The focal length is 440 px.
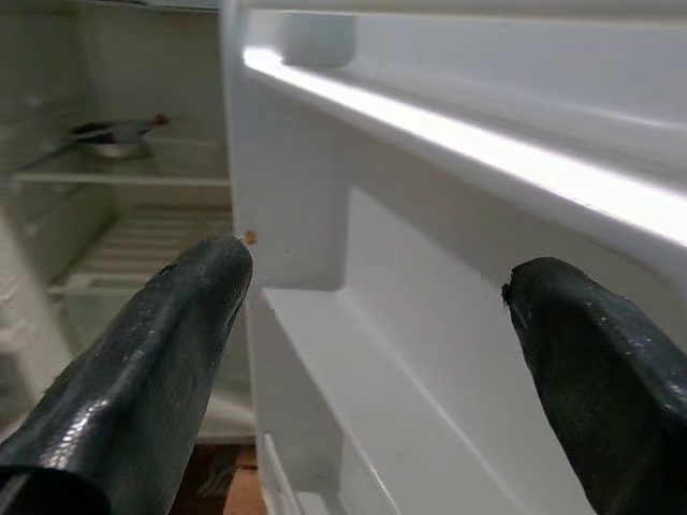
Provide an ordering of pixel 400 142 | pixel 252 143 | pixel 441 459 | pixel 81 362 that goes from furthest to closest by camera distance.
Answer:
pixel 252 143, pixel 441 459, pixel 400 142, pixel 81 362

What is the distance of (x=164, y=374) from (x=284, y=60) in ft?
0.911

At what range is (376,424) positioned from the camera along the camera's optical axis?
0.890 ft

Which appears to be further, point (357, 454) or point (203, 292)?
point (357, 454)

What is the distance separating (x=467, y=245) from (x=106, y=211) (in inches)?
31.32

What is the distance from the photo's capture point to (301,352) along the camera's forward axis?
329 mm

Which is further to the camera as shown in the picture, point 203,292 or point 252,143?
point 252,143

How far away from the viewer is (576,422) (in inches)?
2.90

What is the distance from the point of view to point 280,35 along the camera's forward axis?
0.987 ft

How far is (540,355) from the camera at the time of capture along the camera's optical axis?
0.280 feet

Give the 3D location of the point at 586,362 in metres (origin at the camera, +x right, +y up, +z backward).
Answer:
(0.041, -0.018, -0.071)

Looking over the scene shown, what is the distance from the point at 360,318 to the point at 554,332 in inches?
10.89

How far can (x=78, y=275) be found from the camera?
643 mm

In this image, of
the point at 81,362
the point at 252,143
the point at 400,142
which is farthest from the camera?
the point at 252,143

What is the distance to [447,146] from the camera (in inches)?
5.05

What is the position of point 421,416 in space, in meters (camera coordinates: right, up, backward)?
(0.049, -0.103, -0.271)

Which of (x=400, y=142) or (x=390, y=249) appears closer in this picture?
(x=400, y=142)

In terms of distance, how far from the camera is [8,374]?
0.613 metres

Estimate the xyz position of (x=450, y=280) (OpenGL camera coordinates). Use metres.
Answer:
(0.057, -0.014, -0.227)

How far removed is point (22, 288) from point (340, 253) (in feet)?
1.636

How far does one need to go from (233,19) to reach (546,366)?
0.307 metres

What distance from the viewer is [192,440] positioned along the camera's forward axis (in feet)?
0.242

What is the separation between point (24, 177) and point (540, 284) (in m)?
0.675
